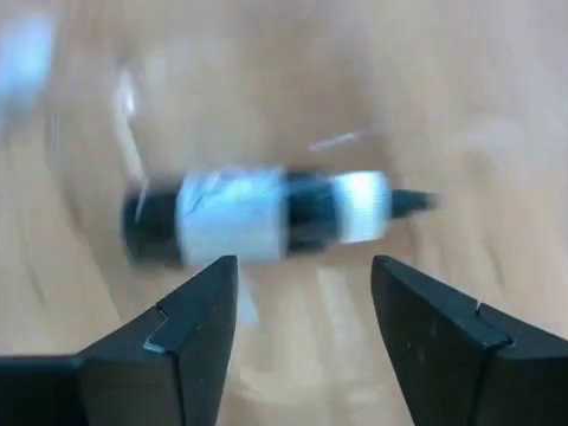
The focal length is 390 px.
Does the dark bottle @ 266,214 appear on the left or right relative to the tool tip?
left
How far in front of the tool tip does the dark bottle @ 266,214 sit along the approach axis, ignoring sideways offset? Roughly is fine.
about 4 centimeters
